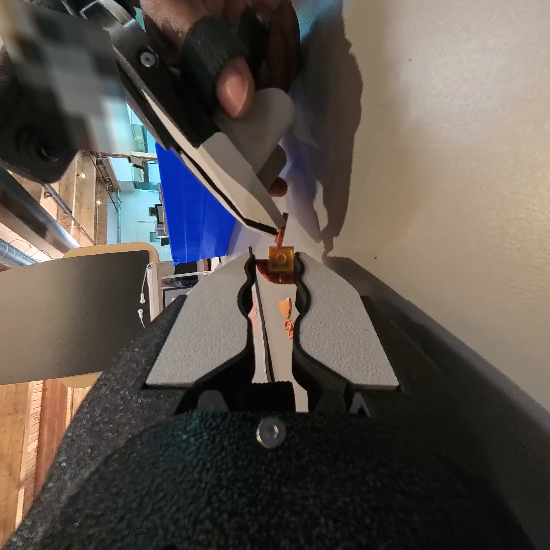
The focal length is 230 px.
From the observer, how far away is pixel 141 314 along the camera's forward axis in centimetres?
57.3

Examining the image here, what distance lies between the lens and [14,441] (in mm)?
3121

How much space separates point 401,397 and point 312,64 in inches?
7.59

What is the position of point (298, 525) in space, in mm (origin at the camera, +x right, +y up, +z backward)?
(4, -41, -38)

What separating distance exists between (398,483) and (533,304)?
61mm

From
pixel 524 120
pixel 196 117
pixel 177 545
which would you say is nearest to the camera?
pixel 177 545

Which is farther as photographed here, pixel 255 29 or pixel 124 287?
pixel 124 287

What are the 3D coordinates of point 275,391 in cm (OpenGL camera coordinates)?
(0.0, -5.6, -11.1)

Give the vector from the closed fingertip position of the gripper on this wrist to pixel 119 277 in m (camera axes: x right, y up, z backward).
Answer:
(-0.396, -0.016, -0.443)

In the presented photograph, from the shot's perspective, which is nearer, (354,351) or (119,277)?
(354,351)

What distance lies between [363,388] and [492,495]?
0.03 meters

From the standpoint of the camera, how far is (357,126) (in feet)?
0.39

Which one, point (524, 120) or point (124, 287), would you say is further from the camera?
point (124, 287)

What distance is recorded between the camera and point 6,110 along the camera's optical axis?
4.62 inches

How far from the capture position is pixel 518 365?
0.219 feet

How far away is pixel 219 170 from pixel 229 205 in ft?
0.12

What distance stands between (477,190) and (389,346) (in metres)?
0.06

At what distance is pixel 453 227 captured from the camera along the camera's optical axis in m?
0.08

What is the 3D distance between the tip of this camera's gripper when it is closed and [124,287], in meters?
0.58

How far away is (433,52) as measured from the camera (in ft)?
0.27

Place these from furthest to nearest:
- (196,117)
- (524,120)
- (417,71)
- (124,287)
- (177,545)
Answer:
(124,287)
(196,117)
(417,71)
(524,120)
(177,545)

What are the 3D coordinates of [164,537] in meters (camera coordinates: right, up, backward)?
(-0.017, -0.041, -0.036)

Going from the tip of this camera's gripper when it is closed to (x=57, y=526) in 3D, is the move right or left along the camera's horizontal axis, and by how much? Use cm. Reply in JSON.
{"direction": "left", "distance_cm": 3.4}

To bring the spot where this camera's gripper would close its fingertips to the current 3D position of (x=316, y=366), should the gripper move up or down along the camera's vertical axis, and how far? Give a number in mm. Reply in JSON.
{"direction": "down", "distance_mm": 37}

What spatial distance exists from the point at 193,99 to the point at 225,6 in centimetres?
6.4

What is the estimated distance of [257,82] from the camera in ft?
0.45

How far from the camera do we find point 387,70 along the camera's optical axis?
0.10 metres
